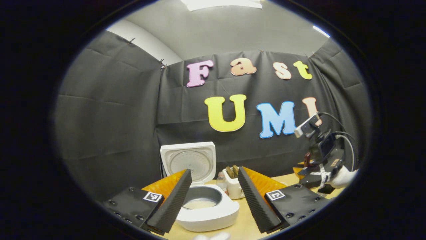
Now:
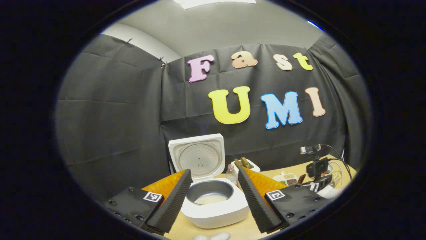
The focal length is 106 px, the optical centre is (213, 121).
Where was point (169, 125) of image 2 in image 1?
[163, 129]
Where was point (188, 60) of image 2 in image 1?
[187, 65]
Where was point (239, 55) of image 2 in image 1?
[239, 62]
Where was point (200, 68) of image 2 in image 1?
[199, 73]
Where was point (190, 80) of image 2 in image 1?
[188, 85]
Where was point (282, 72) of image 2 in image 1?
[280, 81]
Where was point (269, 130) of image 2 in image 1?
[263, 139]
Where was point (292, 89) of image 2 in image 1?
[289, 99]
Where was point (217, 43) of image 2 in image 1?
[218, 48]
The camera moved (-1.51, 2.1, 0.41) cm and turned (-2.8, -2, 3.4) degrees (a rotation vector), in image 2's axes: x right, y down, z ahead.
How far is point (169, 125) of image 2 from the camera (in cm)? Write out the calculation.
Match in image 1: (163, 129)
Lens distortion: small
With the camera's turn undone = (163, 129) rotated by (2.8, 2, -3.4) degrees = (168, 127)
Parallax in y = 127 - 125 = 2 px, too small to triangulate
Depth by eye: about 99.7 cm
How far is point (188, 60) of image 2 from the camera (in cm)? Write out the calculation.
Match in image 1: (187, 65)
Lens distortion: too large to triangulate
Depth by eye: about 104.6 cm
